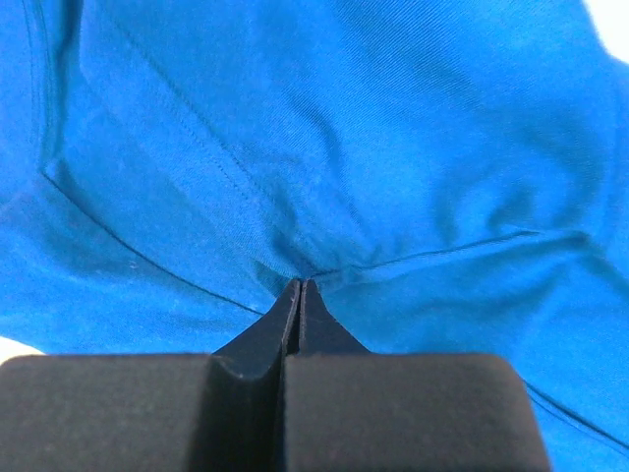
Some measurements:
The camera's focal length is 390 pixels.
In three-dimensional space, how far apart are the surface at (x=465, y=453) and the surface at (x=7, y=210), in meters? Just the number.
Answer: 0.198
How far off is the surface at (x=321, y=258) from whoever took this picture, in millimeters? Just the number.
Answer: 152
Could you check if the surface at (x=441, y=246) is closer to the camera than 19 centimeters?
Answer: Yes.
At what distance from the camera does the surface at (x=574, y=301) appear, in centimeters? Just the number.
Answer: 14.0
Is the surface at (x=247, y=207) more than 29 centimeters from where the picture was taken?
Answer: No.
